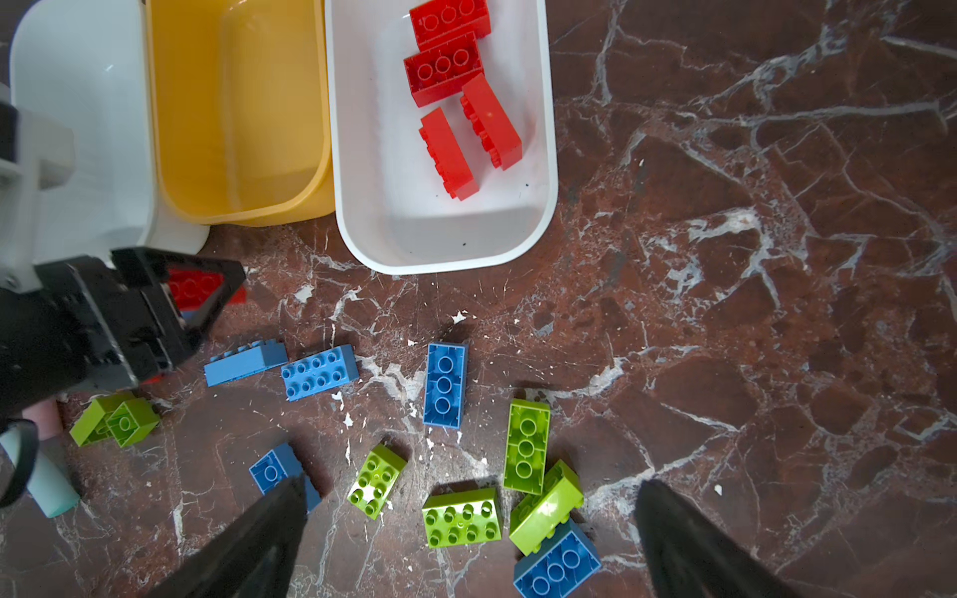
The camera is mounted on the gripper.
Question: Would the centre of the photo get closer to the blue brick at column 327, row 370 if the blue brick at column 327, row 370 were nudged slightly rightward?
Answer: Yes

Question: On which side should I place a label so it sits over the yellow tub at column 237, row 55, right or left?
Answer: Left

